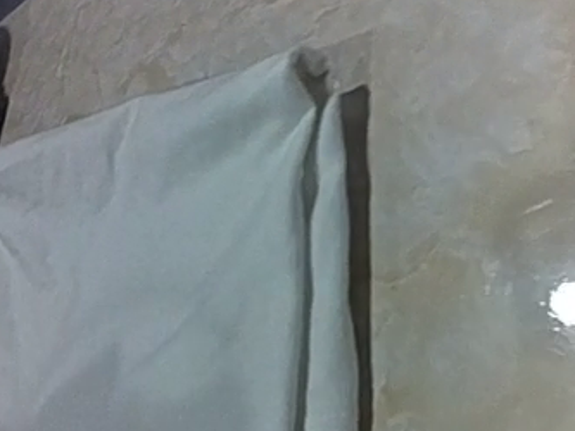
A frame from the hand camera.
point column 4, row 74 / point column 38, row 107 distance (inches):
5.2
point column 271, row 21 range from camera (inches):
12.8
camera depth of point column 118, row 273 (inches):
11.9
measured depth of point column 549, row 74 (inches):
8.5
